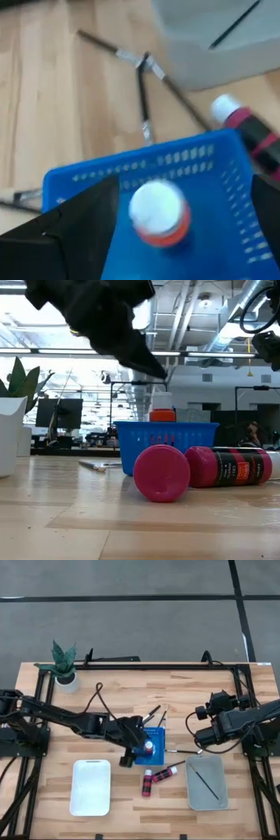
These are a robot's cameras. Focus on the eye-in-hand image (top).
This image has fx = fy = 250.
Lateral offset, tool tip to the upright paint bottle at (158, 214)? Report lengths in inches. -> left: 0.6 in
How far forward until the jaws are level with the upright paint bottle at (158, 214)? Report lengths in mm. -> 11 mm
